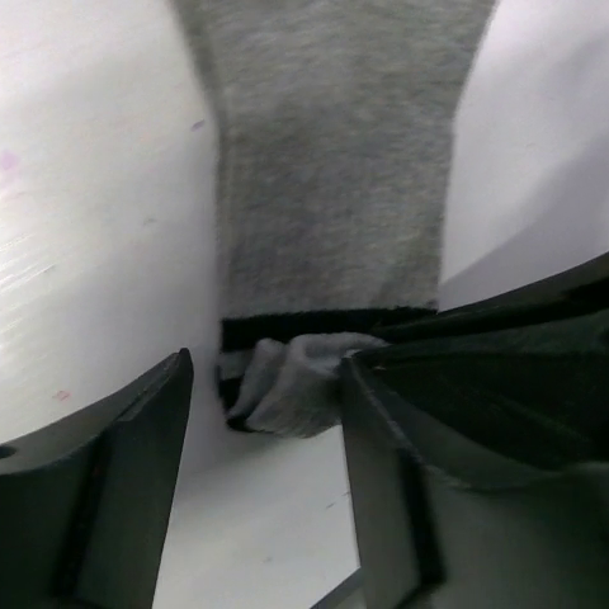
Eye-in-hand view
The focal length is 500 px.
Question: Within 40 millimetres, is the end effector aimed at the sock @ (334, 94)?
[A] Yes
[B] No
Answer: [B]

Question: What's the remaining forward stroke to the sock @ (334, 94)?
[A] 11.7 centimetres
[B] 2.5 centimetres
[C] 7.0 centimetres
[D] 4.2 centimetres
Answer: [C]

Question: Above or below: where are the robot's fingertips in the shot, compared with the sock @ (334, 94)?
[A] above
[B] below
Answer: [B]

